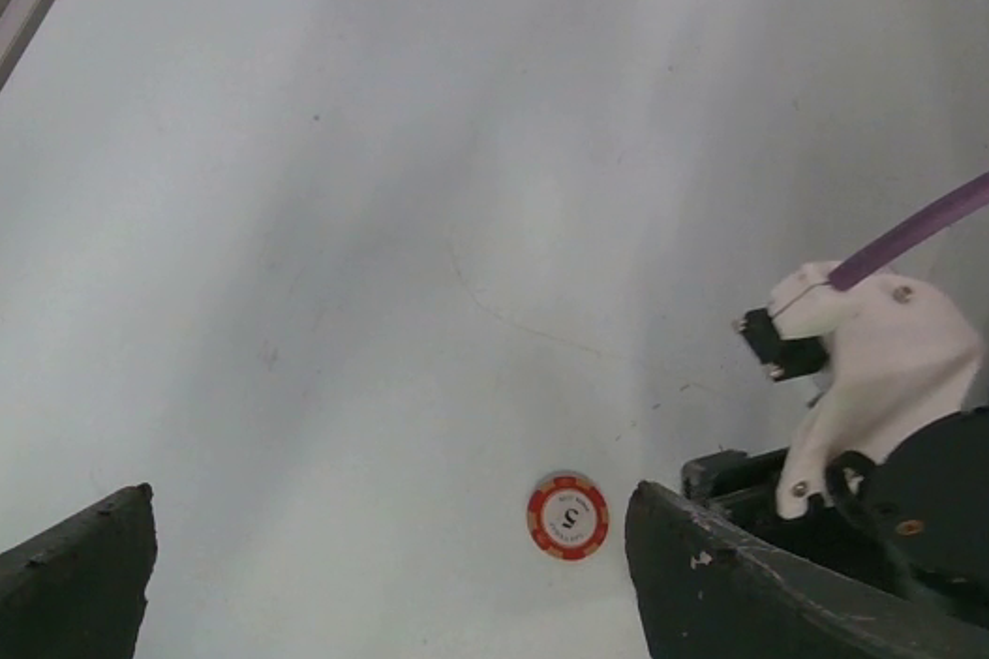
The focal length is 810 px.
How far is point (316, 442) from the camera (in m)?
0.375
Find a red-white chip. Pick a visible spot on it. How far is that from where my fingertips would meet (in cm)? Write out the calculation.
Where the fingertips would meet: at (387, 508), depth ≈ 14.9 cm
Red-white chip: at (569, 517), depth ≈ 38.5 cm
Forward = object depth - fingertip depth = 38.5 - 14.9 = 23.6 cm
Right of the fingertips ≈ 8.4 cm
Down from the fingertips ≈ 3.4 cm
Total distance = √(forward² + right² + down²) = √(23.6² + 8.4² + 3.4²) = 25.3 cm
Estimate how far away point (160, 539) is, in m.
0.356
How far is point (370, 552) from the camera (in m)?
0.368
